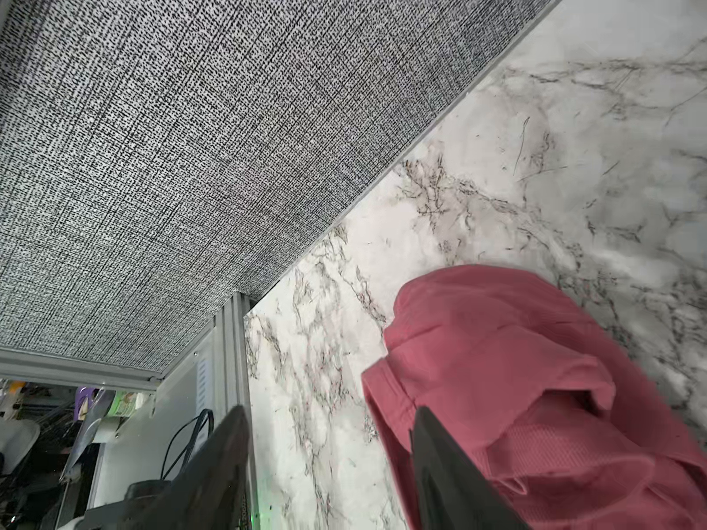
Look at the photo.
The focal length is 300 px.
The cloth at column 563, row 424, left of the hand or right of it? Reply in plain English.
To grasp the cloth at column 563, row 424, the jaws have to slide right.
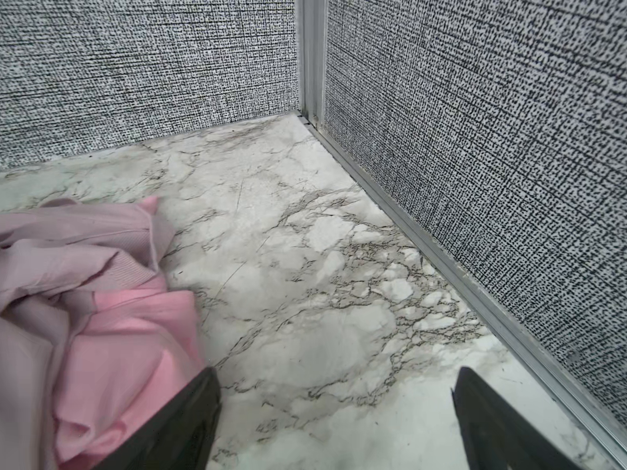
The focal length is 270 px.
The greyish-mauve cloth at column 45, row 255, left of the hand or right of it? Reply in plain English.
To grasp the greyish-mauve cloth at column 45, row 255, the jaws have to slide left.
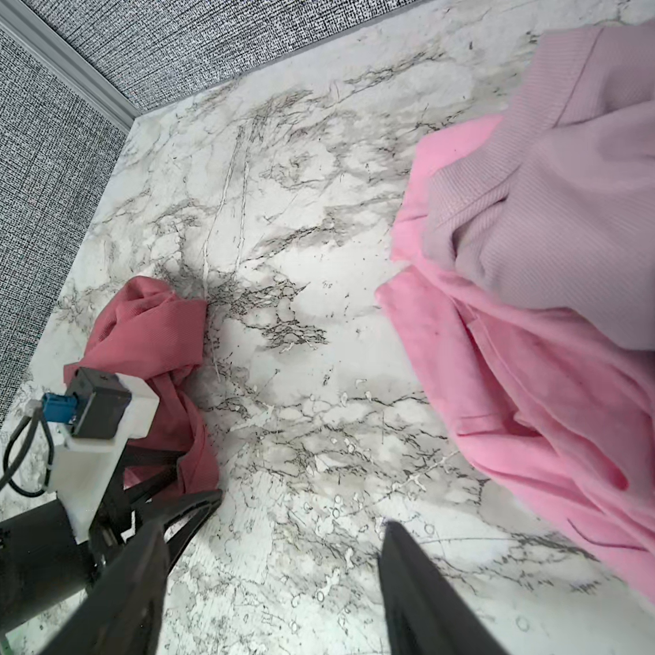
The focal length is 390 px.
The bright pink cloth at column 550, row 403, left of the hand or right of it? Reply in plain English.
To grasp the bright pink cloth at column 550, row 403, the jaws have to slide right.
